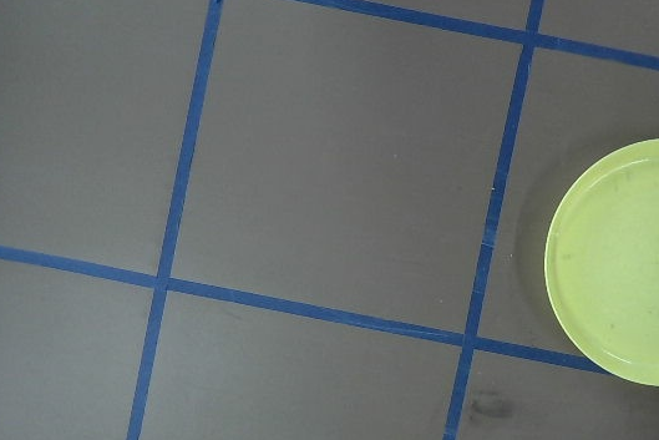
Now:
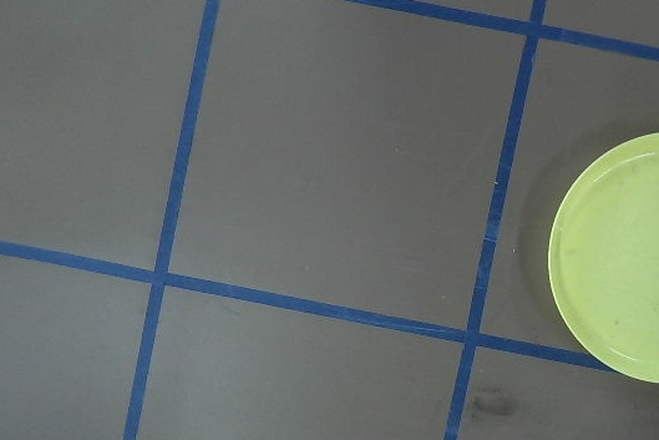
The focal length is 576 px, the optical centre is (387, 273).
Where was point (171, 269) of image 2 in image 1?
[173, 274]
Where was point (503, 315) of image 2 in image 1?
[501, 319]
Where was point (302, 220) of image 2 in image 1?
[302, 225]
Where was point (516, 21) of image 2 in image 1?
[512, 31]
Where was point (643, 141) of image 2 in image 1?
[638, 147]
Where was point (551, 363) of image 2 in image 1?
[548, 366]
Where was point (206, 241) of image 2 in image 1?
[208, 246]
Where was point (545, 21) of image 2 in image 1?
[540, 30]
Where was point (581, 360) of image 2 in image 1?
[577, 363]
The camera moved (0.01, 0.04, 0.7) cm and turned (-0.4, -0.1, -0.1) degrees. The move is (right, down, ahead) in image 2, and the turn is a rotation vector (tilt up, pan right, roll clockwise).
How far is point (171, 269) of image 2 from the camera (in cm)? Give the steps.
In image 1: (173, 274)
Lens distortion: small
With the camera's turn undone = (173, 274) rotated by (0.4, 0.1, 0.1) degrees = (174, 270)
Parallax in x = 174 − 171 = 3 px, too small to triangulate
Depth ≈ 44.2 cm
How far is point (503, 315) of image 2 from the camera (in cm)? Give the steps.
In image 1: (501, 319)
Lens distortion: small
With the camera's turn undone = (501, 319) rotated by (0.4, 0.1, 0.1) degrees = (502, 315)
Parallax in x = 502 − 503 = -1 px, too small to triangulate
Depth ≈ 44.2 cm
